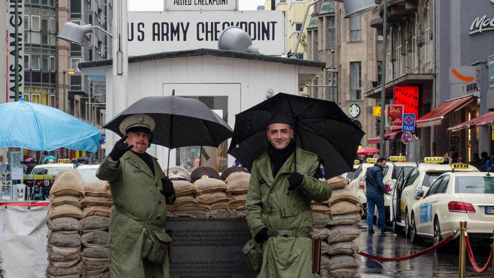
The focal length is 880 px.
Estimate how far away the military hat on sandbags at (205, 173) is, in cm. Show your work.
Opposite edges: (190, 177), (218, 173)
Physical size ≈ 31.2 cm
Size in the image = sqrt((218 - 190)^2 + (177 - 173)^2) = 28 px
Distance = focal length * physical size / size in the image = 880 * 31.2 / 28 = 980.6 cm
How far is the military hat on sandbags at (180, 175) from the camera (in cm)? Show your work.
Opposite edges: (167, 172), (190, 174)
Physical size ≈ 27.1 cm
Size in the image = sqrt((190 - 167)^2 + (174 - 172)^2) = 23 px
Distance = focal length * physical size / size in the image = 880 * 27.1 / 23 = 1036.9 cm
